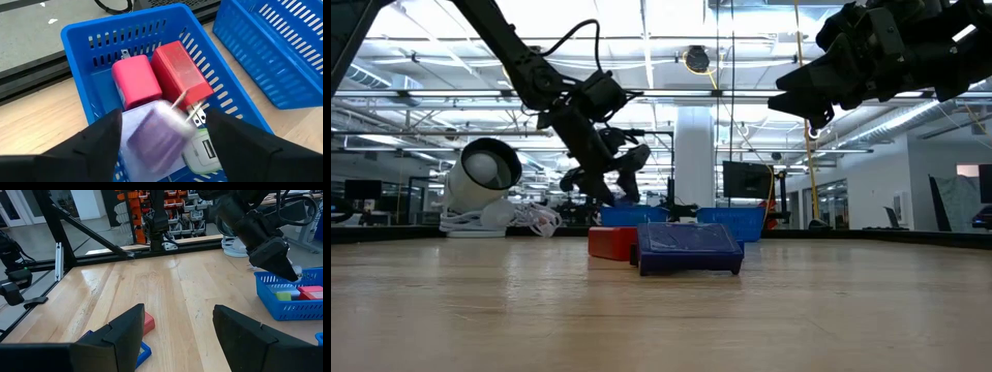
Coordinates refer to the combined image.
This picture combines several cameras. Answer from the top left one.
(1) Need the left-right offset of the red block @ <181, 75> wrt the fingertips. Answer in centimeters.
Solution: Right: 1.7 cm
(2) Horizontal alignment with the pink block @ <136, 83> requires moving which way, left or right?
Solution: Left
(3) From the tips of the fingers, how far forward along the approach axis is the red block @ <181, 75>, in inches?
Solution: Approx. 1.6 in
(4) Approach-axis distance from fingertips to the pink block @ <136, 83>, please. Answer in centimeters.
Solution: Approx. 4.1 cm
